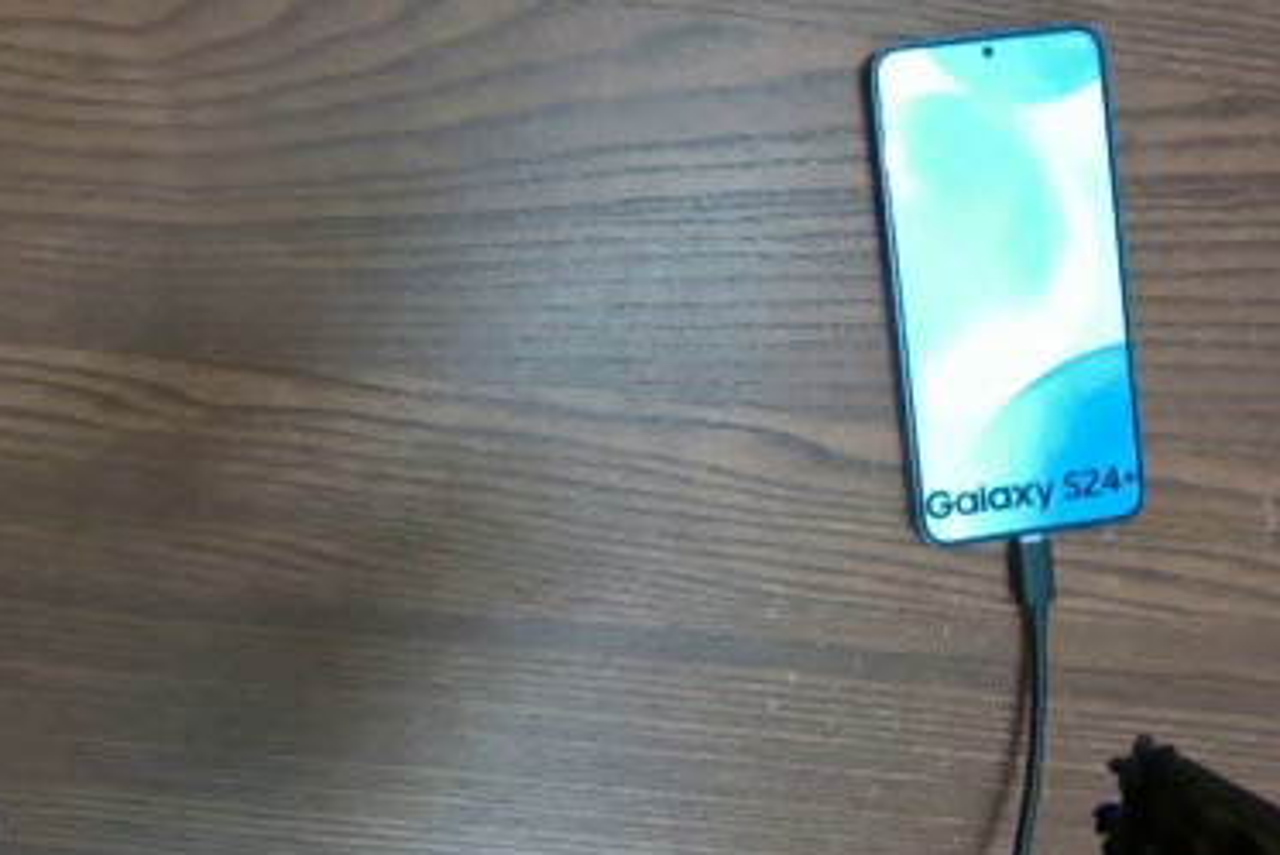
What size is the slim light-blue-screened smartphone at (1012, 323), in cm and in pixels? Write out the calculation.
Physical span ≈ 15.4 cm
Opposite edges: (983, 39), (1034, 531)
Apparent span = √((1034 − 983)² + (531 − 39)²) = 495 px
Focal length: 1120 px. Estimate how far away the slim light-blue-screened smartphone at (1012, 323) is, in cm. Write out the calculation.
Distance from the camera = focal length × physical span ÷ apparent span = 1120 × 15.4 ÷ 495 = 34.8 cm
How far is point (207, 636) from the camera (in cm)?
34.6
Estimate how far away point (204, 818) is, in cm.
35.0
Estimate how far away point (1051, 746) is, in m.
0.369
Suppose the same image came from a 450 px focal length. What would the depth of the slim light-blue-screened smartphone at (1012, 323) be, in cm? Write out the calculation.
Distance from the camera = focal length × physical span ÷ apparent span = 450 × 15.4 ÷ 495 = 14.0 cm
